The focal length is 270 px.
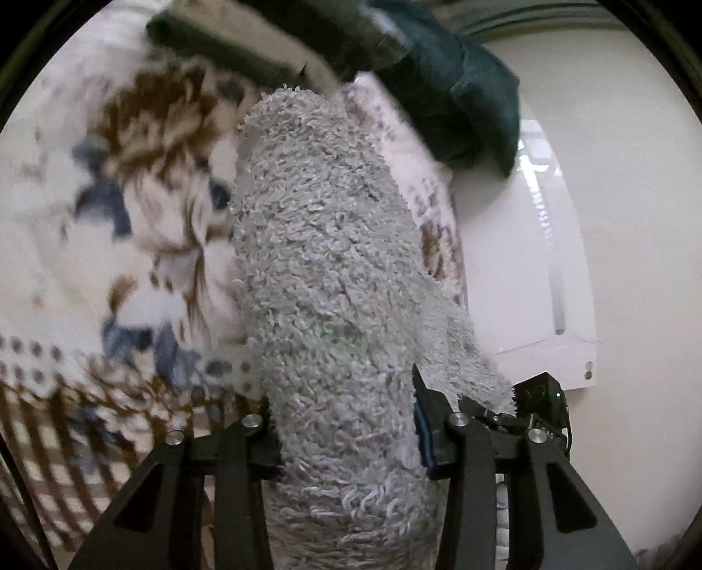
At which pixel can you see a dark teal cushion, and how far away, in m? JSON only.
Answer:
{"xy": [461, 101], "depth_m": 0.585}

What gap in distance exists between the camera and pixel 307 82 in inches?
10.72

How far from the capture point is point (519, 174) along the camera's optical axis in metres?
0.798

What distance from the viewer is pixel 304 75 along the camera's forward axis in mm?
258

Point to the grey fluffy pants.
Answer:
(334, 272)

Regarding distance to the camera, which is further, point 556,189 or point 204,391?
point 556,189

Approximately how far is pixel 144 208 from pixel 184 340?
0.111 metres

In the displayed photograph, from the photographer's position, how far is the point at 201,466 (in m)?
0.062

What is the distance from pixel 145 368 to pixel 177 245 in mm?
100

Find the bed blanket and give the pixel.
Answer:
(66, 246)

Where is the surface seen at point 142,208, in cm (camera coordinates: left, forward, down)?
(16.4, 15.5, -7.0)

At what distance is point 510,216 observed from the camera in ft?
2.679

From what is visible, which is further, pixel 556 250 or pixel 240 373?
pixel 556 250

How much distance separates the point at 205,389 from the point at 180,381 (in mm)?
23

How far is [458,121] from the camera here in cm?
65.9

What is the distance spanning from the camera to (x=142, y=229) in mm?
156

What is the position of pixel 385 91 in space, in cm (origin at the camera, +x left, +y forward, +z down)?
(-8.2, 52.2, -51.6)

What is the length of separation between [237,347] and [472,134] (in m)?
0.914

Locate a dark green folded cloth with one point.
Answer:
(246, 48)

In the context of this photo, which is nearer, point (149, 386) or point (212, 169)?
point (149, 386)

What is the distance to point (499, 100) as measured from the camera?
58.7 centimetres
